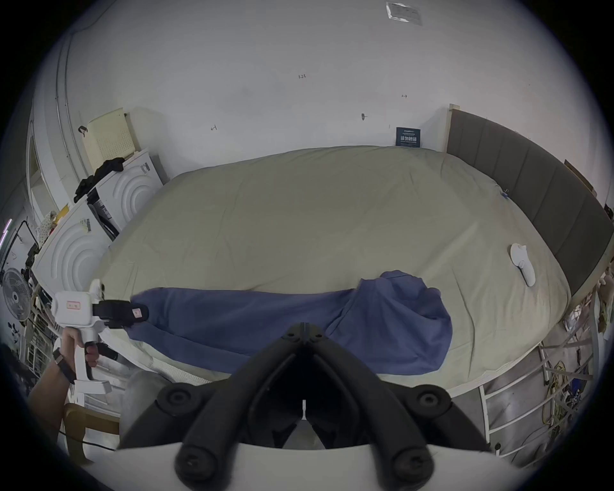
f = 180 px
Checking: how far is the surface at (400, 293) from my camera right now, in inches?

9.8 in

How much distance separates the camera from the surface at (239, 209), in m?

0.570 m

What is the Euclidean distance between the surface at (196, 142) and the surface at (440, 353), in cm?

159.5 cm

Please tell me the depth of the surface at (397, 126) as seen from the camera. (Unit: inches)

35.0 in

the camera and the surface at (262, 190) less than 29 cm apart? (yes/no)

No

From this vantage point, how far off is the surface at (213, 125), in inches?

37.4 in

